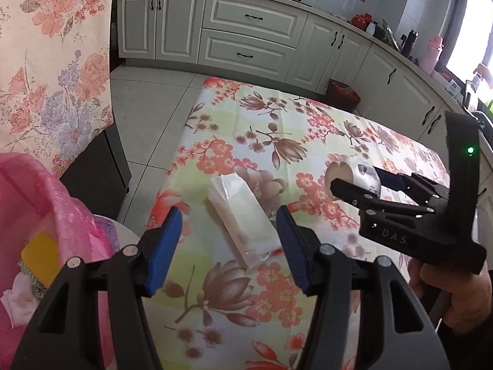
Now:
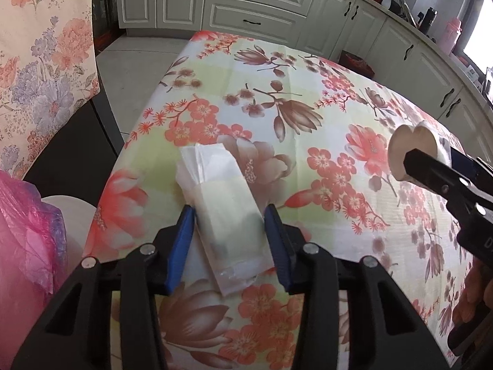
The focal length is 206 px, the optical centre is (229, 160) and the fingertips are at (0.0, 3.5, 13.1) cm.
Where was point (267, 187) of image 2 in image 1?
[270, 200]
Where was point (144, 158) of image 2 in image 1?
[185, 182]
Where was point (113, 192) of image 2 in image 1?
[164, 205]
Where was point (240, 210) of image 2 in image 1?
[254, 214]
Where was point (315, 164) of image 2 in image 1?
[302, 184]
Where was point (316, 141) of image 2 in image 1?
[302, 168]
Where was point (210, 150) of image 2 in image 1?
[230, 178]
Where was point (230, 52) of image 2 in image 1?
[235, 99]
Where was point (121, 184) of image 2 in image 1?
[170, 200]
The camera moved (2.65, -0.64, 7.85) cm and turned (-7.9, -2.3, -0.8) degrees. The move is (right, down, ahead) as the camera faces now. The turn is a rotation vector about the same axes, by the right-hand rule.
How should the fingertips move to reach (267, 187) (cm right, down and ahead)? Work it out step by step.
Same point in image 1: (270, 200)
Lens distortion: small
Without the rotation = (270, 200) rotated by (7.9, 2.3, 0.8) degrees = (278, 172)
Parallax in y = 172 - 187 = -15 px
Pixels from centre = 172 - 160 = 12 px
Depth = (focal length * move down - pixels from centre * move ahead) / parallax = (206 * (-0.64) - 12 * 7.85) / (-15) = (-131.84 - 94.2) / (-15) = -226.04 / (-15) = 15.1 cm
Right of the camera = (x - centre x) * depth / focal length = (267 - 229) * 15.1 / 206 = 2.8 cm
Down from the camera = (y - centre y) * depth / focal length = (187 - 160) * 15.1 / 206 = 2.0 cm
Offset = (right, down, depth) - fingertips = (2.8, 2.0, 15.1) - (0.0, 3.5, 13.1) = (2.8, -1.5, 2.0) cm
Between the fingers? no
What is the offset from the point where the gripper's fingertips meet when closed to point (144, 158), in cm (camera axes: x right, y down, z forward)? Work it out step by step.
Same point in image 1: (185, 182)
Lens distortion: small
Without the rotation = (185, 182) rotated by (7.9, 2.3, 0.8) degrees = (194, 153)
Parallax in x = 194 - 144 = 50 px
Pixels from centre = 194 - 229 = -35 px
Depth = (focal length * move right - pixels from centre * move ahead) / parallax = (206 * 2.65 - (-35) * 7.85) / 50 = (545.9 - (-274.75)) / 50 = 820.65 / 50 = 16.4 cm
Right of the camera ≈ -7.2 cm
Down from the camera ≈ -0.2 cm
Offset = (right, down, depth) - fingertips = (-7.2, -0.2, 16.4) - (0.0, 3.5, 13.1) = (-7.2, -3.7, 3.3) cm
Between the fingers? no
